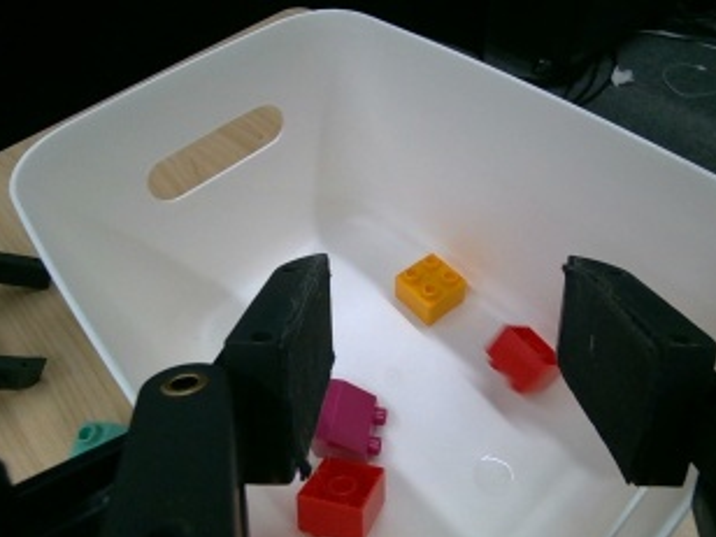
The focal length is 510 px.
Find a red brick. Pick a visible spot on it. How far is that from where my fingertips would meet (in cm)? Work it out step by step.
Where the fingertips would meet: at (445, 308), depth ≈ 11.2 cm
Red brick: at (519, 356), depth ≈ 27.0 cm
Forward = object depth - fingertip depth = 27.0 - 11.2 = 15.8 cm
Right of the fingertips ≈ 5.2 cm
Down from the fingertips ≈ 3.5 cm
Straight-line distance = √(forward² + right² + down²) = √(15.8² + 5.2² + 3.5²) = 17.0 cm
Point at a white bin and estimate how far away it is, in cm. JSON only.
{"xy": [633, 149], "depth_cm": 18.6}
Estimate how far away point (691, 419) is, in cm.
7.4
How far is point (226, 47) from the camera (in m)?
0.246
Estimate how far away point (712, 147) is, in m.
1.307
